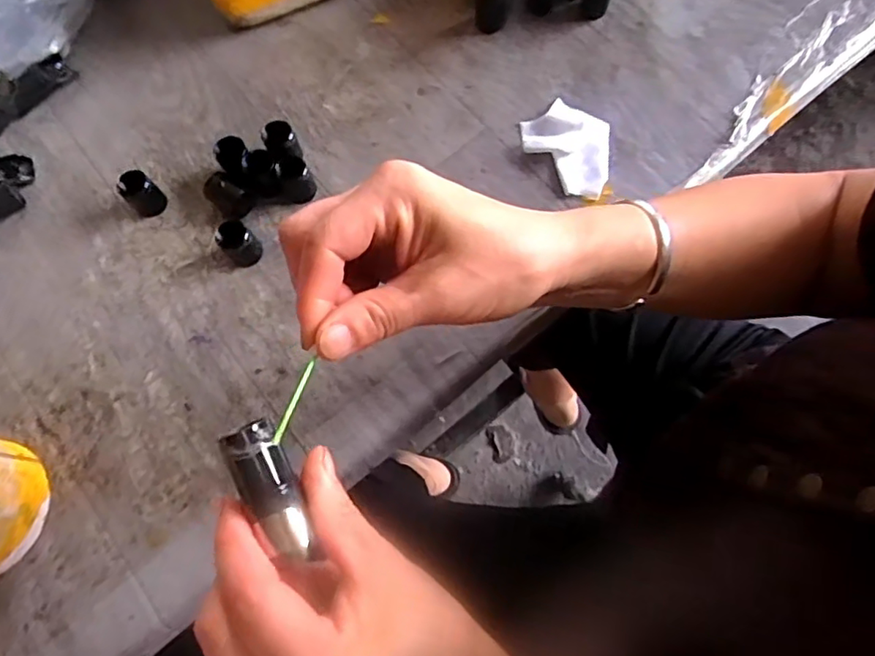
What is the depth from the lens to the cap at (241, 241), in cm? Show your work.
Opposite edges: (221, 223), (256, 263)
Actual span across the line of sight ~ 3.7 cm
Span in the image = sqrt((256 - 221)**2 + (263 - 223)**2) = 53 px
Focal length ~ 580 px
Depth = focal length * actual span / span in the image = 580 * 3.7 / 53 = 40.5 cm
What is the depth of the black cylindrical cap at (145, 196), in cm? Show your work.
Opposite edges: (122, 173), (160, 214)
Actual span across the line of sight ~ 4.0 cm
Span in the image = sqrt((160 - 122)**2 + (214 - 173)**2) = 56 px
Depth = focal length * actual span / span in the image = 580 * 4.0 / 56 = 41.4 cm
